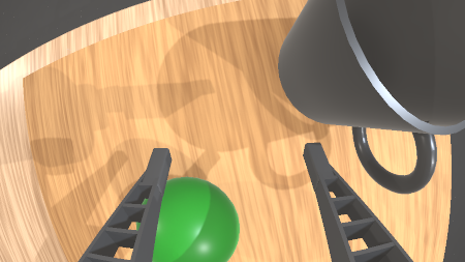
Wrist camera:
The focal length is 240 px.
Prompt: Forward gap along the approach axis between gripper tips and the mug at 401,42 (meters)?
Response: It's 0.055 meters.

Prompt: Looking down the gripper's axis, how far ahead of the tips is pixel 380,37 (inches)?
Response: Still 3.0 inches.

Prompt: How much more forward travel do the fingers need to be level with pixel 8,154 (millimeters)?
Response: 52 millimeters or so.

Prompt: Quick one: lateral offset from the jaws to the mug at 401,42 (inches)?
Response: Looks like 4.4 inches to the right.

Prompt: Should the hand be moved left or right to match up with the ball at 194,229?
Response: Hmm, left.

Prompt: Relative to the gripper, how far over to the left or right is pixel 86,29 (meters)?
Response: 0.132 meters to the left, more or less.

